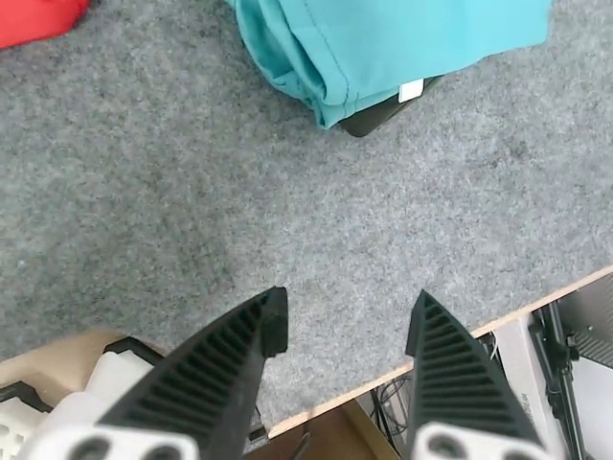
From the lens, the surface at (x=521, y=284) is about 292 millimeters away.
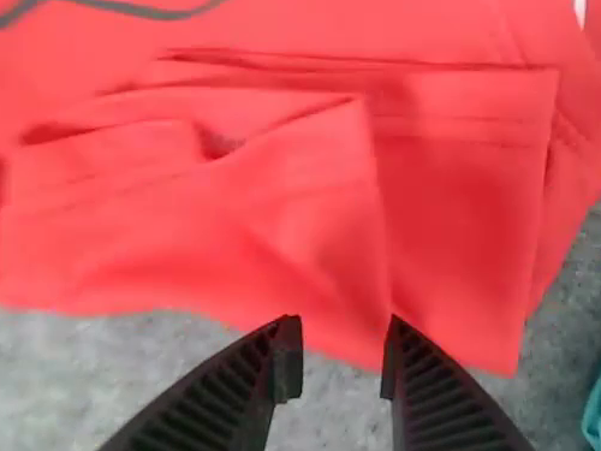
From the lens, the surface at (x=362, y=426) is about 190 millimeters away.
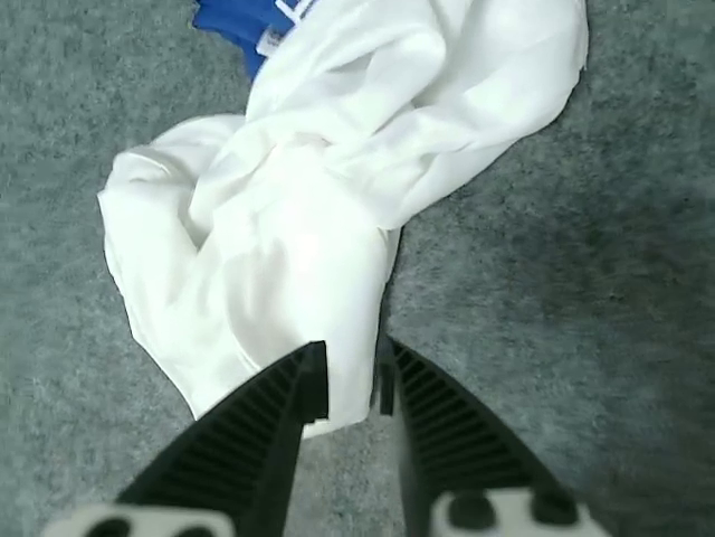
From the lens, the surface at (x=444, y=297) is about 235 millimeters away.
